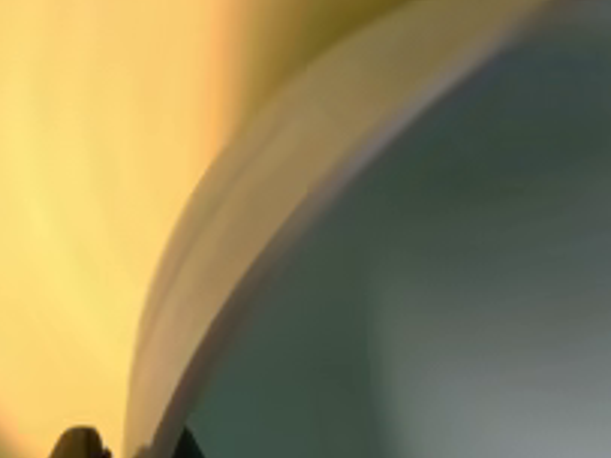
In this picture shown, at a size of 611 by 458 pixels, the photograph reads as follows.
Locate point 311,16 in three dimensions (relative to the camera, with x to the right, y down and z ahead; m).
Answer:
(0.000, -0.029, 0.135)

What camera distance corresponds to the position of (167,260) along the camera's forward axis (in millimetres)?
140

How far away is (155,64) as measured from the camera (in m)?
0.133

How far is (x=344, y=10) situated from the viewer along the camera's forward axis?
0.135 meters

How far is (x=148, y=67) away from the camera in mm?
133

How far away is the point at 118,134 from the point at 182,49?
1.5cm

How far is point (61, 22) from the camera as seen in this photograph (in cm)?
12.9

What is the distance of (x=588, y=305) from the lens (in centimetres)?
14.4

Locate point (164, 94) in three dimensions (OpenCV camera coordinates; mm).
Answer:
(-20, -19, 134)

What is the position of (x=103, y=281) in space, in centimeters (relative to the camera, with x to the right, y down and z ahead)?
(-3.0, 0.8, 14.2)

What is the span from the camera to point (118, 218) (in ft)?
0.455

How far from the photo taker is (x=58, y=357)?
0.145m

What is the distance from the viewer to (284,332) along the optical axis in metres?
0.136
